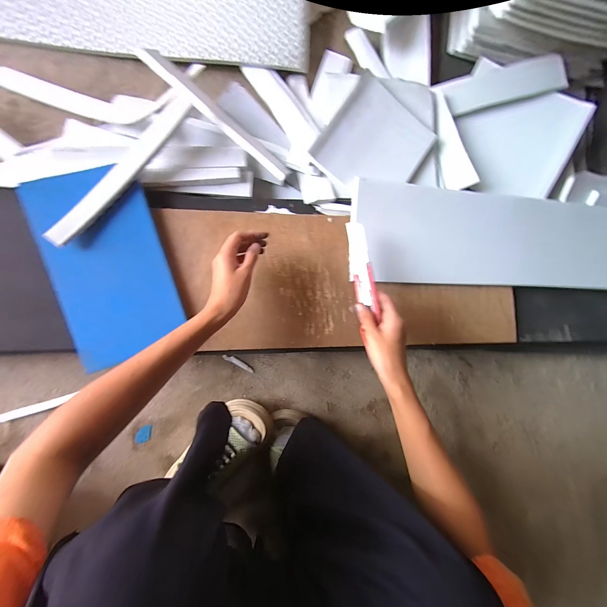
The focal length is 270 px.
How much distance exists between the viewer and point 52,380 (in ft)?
1.60

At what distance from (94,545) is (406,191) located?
557 millimetres

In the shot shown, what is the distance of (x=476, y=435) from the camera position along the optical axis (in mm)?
572

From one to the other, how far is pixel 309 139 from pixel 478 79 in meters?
0.37

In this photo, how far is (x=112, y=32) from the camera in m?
0.47

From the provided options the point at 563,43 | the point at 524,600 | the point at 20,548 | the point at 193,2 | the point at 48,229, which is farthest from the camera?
the point at 563,43

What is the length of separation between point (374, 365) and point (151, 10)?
0.71 metres

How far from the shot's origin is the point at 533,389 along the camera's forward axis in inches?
23.49

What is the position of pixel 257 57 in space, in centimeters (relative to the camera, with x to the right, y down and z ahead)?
(-8.5, -45.0, 49.2)

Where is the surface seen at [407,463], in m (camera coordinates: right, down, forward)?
(0.129, 0.198, 0.333)

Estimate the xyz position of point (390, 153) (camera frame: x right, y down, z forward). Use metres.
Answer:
(0.147, -0.254, 0.457)

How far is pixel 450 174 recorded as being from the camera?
0.49 metres

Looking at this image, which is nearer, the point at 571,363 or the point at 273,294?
the point at 273,294

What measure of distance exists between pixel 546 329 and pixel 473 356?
133mm

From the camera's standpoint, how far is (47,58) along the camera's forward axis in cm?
46.8

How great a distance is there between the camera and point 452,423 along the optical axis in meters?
0.57

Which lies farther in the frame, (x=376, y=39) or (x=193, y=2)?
(x=376, y=39)

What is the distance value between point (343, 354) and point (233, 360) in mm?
214

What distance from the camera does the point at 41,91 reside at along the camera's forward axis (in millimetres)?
429

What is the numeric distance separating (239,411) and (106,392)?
0.25 m

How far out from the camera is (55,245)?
0.37m

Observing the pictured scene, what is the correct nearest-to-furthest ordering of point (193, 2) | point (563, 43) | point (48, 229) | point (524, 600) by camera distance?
point (524, 600) < point (48, 229) < point (193, 2) < point (563, 43)

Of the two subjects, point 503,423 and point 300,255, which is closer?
point 300,255
